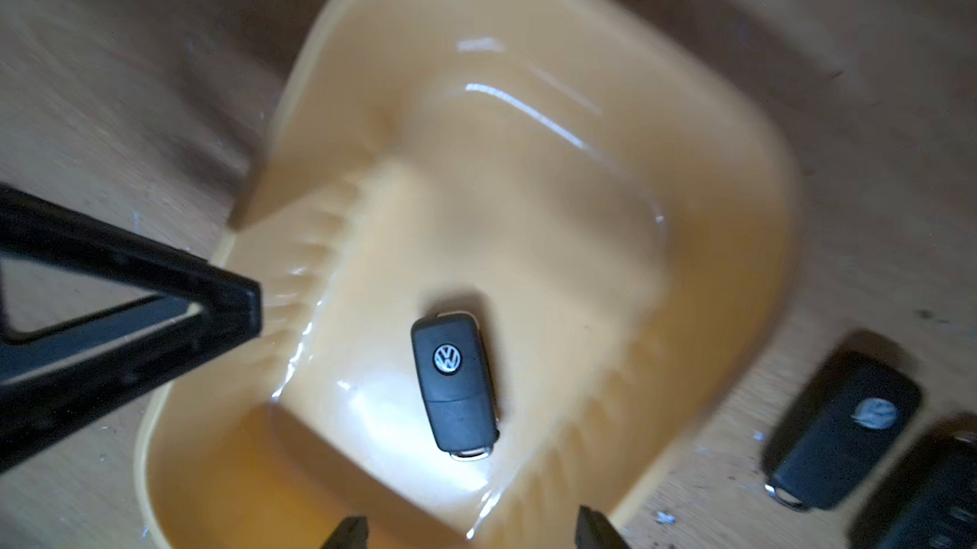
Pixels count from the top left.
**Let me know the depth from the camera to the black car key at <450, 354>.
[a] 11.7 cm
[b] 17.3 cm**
[b] 17.3 cm

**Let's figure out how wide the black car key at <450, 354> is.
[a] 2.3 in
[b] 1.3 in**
[b] 1.3 in

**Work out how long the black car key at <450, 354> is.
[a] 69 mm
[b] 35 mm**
[a] 69 mm

